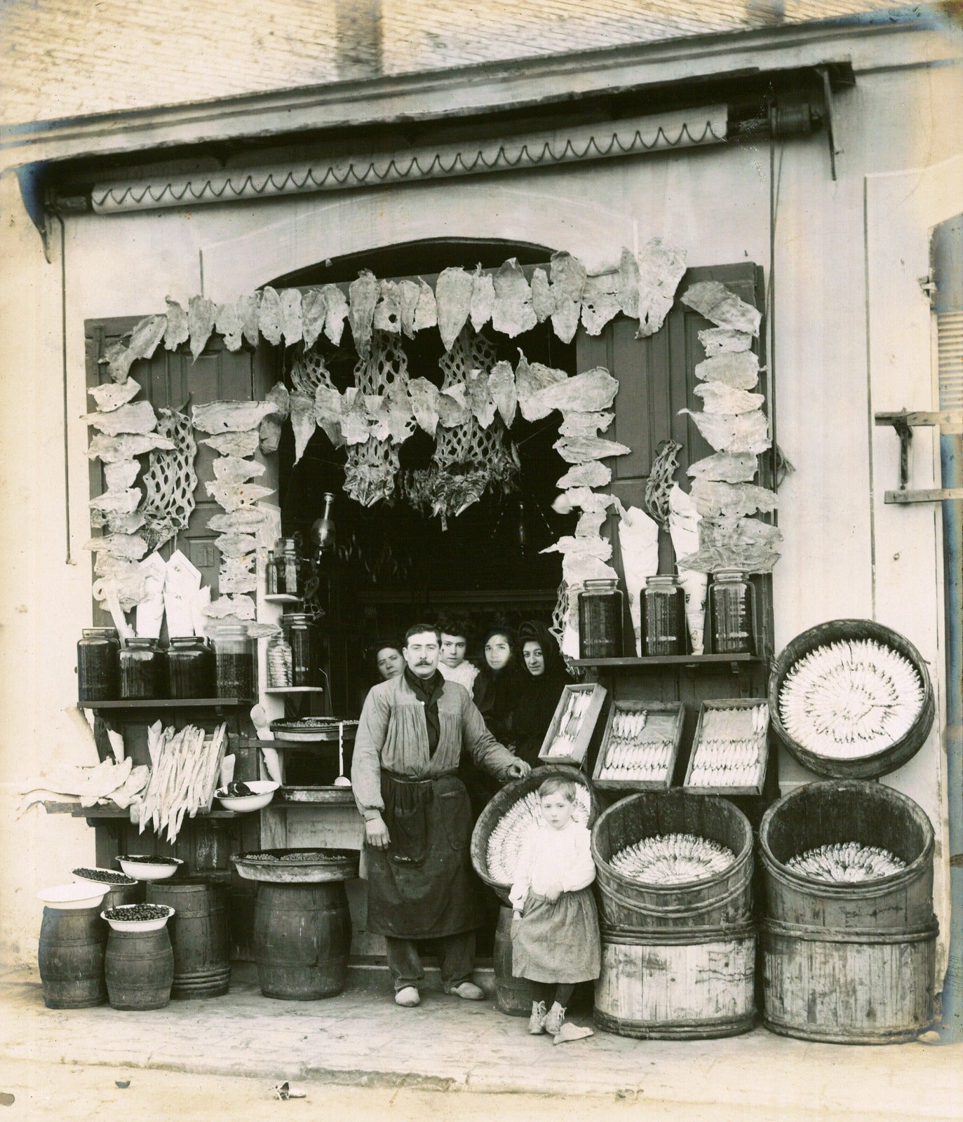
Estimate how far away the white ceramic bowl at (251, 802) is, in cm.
787.1
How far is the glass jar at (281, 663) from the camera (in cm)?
826.6
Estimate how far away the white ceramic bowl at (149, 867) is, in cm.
778.5
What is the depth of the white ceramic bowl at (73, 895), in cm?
735.5
